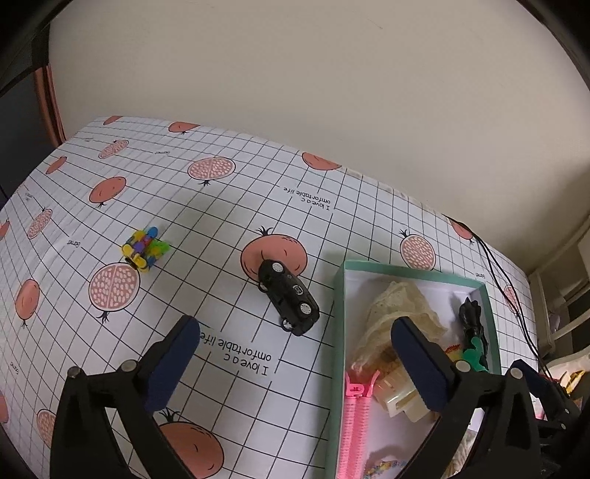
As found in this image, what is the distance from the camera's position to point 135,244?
177mm

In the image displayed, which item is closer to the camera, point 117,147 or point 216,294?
point 216,294

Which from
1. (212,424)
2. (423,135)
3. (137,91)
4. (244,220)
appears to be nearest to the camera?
(212,424)

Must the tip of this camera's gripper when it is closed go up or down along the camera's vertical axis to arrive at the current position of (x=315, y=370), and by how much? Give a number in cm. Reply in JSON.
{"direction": "down", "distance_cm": 6.8}

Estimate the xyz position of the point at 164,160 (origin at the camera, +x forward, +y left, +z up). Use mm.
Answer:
(302, 210, 151)

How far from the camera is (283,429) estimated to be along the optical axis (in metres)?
0.146

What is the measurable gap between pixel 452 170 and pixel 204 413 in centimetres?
49.5

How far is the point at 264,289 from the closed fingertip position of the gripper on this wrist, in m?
0.083

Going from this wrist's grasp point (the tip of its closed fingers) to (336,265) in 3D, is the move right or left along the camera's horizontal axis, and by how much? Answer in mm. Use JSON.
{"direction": "right", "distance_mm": 46}

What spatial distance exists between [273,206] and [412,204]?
23.2 cm

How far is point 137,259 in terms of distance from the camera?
0.179 metres

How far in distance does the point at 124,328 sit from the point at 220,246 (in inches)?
5.29

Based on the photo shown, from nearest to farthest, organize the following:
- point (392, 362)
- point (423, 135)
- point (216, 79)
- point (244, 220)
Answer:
point (392, 362) < point (244, 220) < point (423, 135) < point (216, 79)

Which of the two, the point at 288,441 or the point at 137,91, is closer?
the point at 288,441

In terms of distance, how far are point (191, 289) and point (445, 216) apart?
0.410 meters

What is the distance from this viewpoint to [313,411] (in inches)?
6.25

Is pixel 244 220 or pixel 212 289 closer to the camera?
pixel 212 289

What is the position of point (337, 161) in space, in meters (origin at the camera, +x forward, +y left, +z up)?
(0.387, -0.081, 0.169)

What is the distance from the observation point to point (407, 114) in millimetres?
287

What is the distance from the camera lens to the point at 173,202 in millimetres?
257

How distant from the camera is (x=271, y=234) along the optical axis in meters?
0.254

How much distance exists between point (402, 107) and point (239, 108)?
0.973 ft

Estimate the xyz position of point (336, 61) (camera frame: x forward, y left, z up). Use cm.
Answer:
(26.2, -6.8, 30.9)

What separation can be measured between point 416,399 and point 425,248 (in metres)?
0.215

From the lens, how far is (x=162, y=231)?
230 mm

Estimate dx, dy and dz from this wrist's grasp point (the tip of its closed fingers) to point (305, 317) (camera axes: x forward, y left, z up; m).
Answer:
(0.046, -0.010, -0.016)

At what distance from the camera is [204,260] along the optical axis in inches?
8.72
